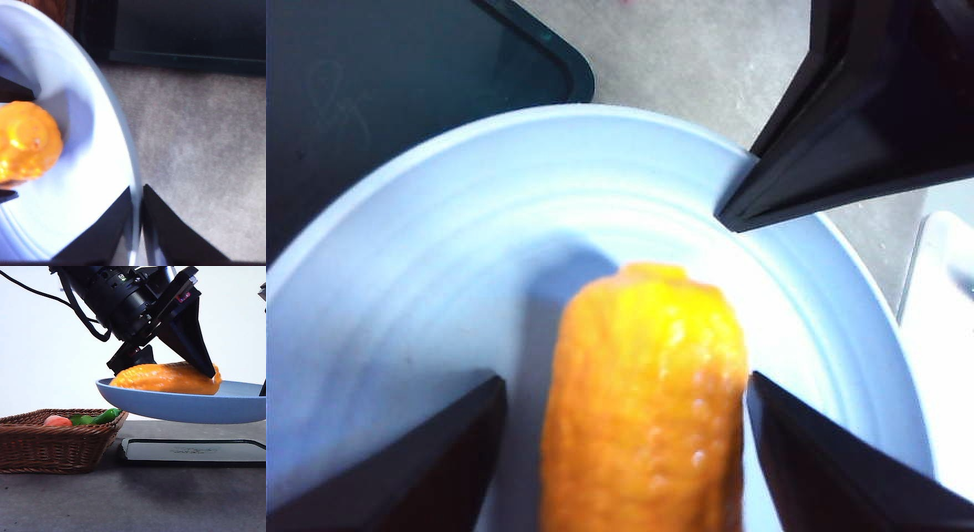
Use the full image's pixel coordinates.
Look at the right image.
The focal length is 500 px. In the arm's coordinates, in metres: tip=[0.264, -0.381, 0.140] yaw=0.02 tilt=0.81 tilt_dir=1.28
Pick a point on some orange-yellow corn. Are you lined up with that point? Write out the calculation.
Orange-yellow corn: pixel (642, 411)
Where the gripper would land if it went straight down: (632, 387)
Error right in the picture ≈ -0.004 m
Error up in the picture ≈ -0.008 m
Picture right, in the arm's axes = (cos(yaw), sin(yaw)) = (cos(0.02), sin(0.02)) = (1.000, 0.020)
Picture up, in the arm's axes = (-sin(yaw), cos(yaw)) = (-0.020, 1.000)
Move = error right × picture right + error up × picture up = -0.004 × (1.000, 0.020) + (-0.008) × (-0.020, 1.000) = (-0.004, -0.008) m
Goal = tip + move = (0.264, -0.381) + (-0.004, -0.008) = (0.260, -0.389) m
Length of the move = √((-0.004)² + (-0.008)²) = 0.009 m
Lined up (within 0.02 m)? 0.009 < 0.02, so yes
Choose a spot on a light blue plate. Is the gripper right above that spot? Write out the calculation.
Light blue plate: pixel (411, 278)
Where the gripper would land if it went straight down: (632, 387)
Error right in the picture ≈ -0.054 m
Error up in the picture ≈ 0.023 m
Picture right, in the arm's axes = (cos(yaw), sin(yaw)) = (cos(0.02), sin(0.02)) = (1.000, 0.020)
Picture up, in the arm's axes = (-sin(yaw), cos(yaw)) = (-0.020, 1.000)
Move = error right × picture right + error up × picture up = -0.054 × (1.000, 0.020) + 0.023 × (-0.020, 1.000) = (-0.054, 0.022) m
Goal = tip + move = (0.264, -0.381) + (-0.054, 0.022) = (0.210, -0.359) m
Length of the move = √((-0.054)² + 0.022²) = 0.058 m
Lined up (within 0.02 m)? 0.058 ≥ 0.02, so no
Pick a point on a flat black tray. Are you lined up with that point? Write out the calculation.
Flat black tray: pixel (378, 90)
Where the gripper would land if it went straight down: (632, 387)
Error right in the picture ≈ -0.095 m
Error up in the picture ≈ 0.152 m
Picture right, in the arm's axes = (cos(yaw), sin(yaw)) = (cos(0.02), sin(0.02)) = (1.000, 0.020)
Picture up, in the arm's axes = (-sin(yaw), cos(yaw)) = (-0.020, 1.000)
Move = error right × picture right + error up × picture up = -0.095 × (1.000, 0.020) + 0.152 × (-0.020, 1.000) = (-0.098, 0.150) m
Goal = tip + move = (0.264, -0.381) + (-0.098, 0.150) = (0.166, -0.231) m
Length of the move = √((-0.098)² + 0.150²) = 0.179 m
Lined up (within 0.02 m)? 0.179 ≥ 0.02, so no
